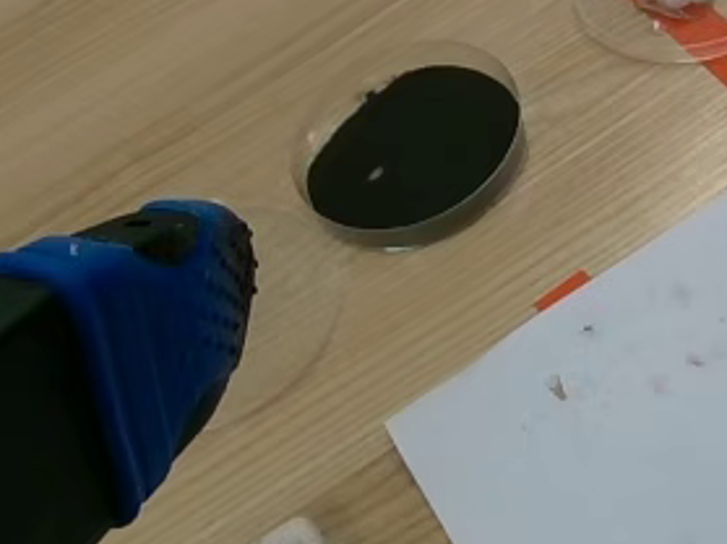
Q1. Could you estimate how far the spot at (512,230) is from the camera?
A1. Maybe 0.330 meters.

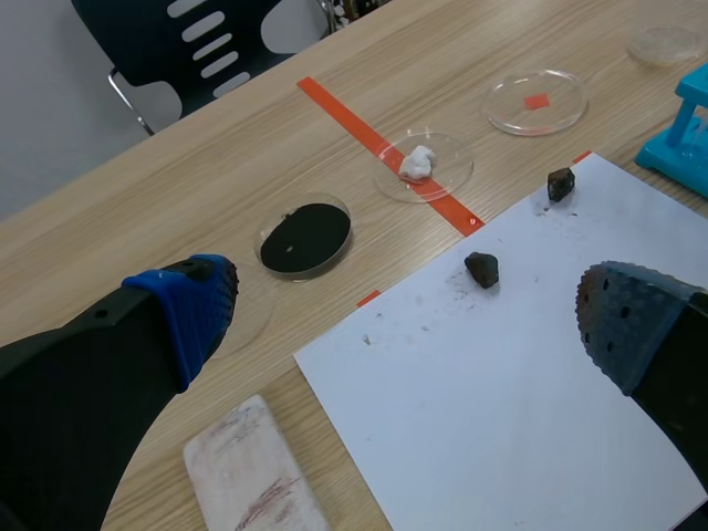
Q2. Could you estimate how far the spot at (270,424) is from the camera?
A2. Maybe 0.264 meters.

